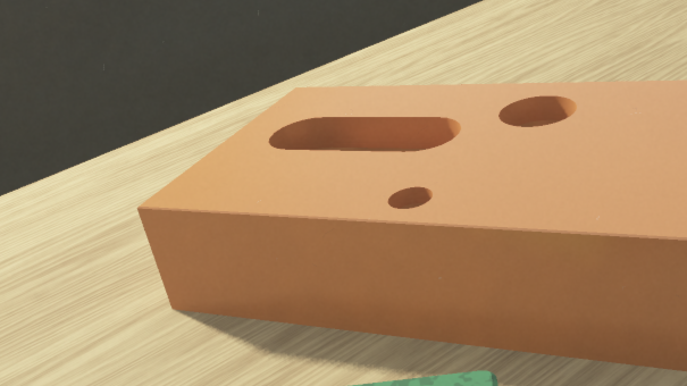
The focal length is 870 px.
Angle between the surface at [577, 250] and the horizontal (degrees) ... 90
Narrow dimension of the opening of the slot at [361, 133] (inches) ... 1.1
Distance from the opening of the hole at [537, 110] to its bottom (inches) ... 0.4
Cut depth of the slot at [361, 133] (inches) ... 0.5
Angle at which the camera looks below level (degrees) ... 25
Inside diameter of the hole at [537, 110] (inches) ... 1.1
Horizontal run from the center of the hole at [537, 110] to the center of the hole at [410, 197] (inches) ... 2.7
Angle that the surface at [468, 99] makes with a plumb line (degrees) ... 90
